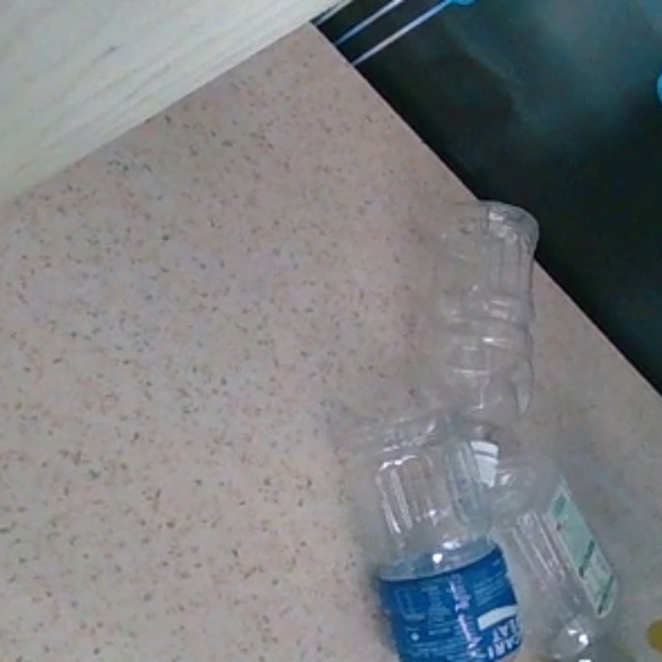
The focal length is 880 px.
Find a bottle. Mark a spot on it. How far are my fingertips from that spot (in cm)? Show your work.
Where the fingertips would meet: pixel (366, 604), depth ≈ 9.3 cm
Bottle: pixel (447, 593), depth ≈ 40.1 cm
Ahead = object depth - fingertip depth = 40.1 - 9.3 = 30.8 cm
Right of the fingertips ≈ 4.2 cm
Down from the fingertips ≈ 10.8 cm
Total distance = sqrt(ahead^2 + right^2 + down^2) = sqrt(30.8^2 + 4.2^2 + 10.8^2) = 32.9 cm
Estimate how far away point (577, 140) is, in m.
0.588
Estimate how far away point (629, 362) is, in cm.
75.4
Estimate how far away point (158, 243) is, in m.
0.408
